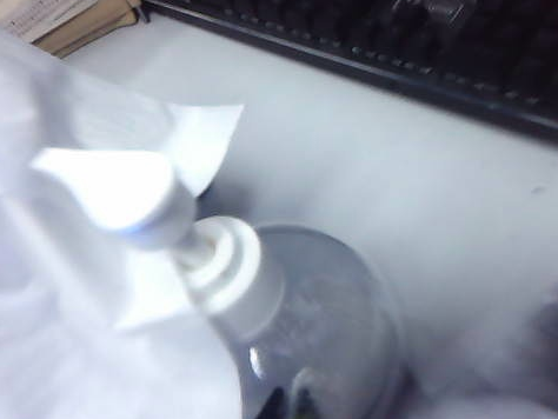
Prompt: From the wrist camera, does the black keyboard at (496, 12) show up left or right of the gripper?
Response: Right.

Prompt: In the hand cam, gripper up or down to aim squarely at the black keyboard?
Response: Up.

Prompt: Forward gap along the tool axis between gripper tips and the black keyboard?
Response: 23.7 centimetres.

